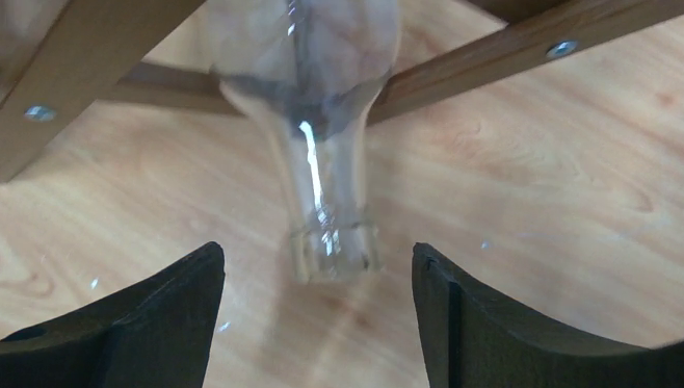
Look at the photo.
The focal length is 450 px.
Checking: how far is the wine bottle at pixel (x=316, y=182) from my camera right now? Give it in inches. Approximately 5.6 inches
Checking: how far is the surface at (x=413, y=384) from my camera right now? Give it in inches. Approximately 7.9 inches
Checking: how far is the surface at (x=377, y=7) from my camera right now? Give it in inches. Approximately 5.5 inches
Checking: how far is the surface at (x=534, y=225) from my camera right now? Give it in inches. Approximately 8.2 inches
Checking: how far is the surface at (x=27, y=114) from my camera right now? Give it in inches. Approximately 4.9 inches
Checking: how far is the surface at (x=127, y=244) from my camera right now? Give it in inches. Approximately 8.1 inches
